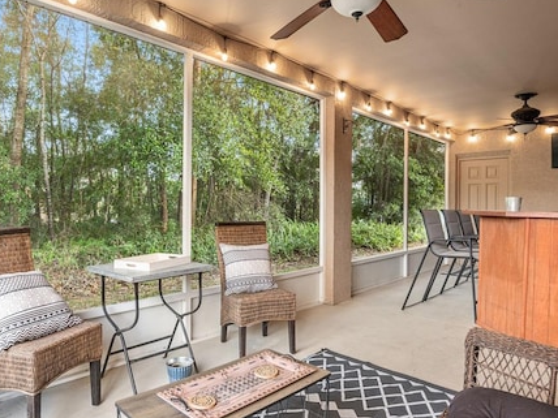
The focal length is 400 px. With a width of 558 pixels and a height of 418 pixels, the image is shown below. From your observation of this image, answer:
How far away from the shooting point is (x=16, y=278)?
6.84ft

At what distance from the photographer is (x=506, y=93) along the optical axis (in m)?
5.33

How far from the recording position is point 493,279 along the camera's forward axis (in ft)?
9.45

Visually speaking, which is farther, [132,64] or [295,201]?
[295,201]

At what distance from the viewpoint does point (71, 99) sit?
2.67 meters

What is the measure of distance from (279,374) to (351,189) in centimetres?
343

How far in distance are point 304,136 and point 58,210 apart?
2.75m

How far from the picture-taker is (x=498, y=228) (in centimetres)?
285

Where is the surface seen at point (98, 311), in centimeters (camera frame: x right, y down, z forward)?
(-127, 72, 274)

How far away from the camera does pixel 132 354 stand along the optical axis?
9.61 ft

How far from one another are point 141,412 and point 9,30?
2.41m

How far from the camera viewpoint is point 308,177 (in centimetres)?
456

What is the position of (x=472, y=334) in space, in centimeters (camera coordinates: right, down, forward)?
(83, 54, 178)

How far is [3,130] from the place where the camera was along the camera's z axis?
93.8 inches

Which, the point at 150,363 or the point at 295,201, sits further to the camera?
the point at 295,201

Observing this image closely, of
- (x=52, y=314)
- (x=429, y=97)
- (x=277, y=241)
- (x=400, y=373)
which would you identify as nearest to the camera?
(x=52, y=314)

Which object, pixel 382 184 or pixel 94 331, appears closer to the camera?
pixel 94 331

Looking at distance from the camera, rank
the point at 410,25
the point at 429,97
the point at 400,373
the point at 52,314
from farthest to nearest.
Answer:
the point at 429,97 > the point at 410,25 > the point at 400,373 > the point at 52,314

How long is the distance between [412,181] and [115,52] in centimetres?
515

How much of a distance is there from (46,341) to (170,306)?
1.02m

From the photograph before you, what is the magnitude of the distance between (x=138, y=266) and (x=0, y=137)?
117 cm

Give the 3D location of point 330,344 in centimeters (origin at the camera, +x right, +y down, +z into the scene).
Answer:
(42, 112, 333)

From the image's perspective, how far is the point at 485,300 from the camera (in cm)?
294
